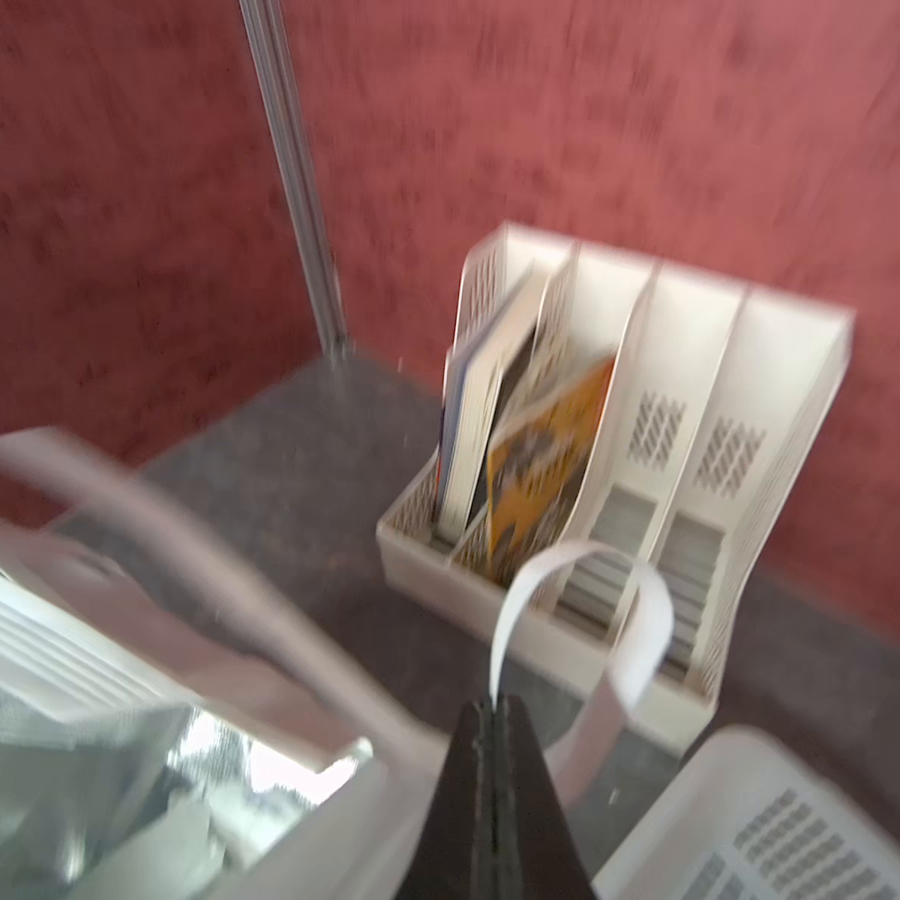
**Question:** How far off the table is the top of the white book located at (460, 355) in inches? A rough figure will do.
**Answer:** ~10 in

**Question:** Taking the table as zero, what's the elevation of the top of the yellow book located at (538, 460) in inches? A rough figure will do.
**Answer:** ~9 in

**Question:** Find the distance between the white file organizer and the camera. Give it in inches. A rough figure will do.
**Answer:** ~20 in

